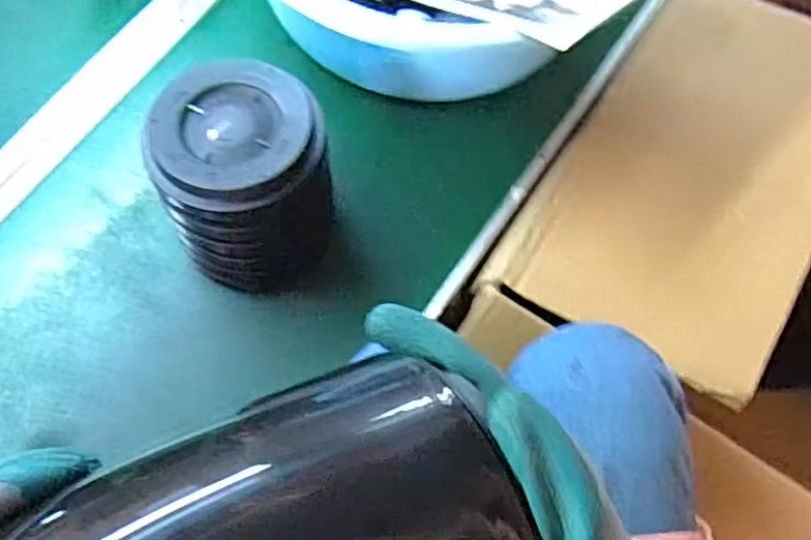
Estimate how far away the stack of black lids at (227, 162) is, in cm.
53.2
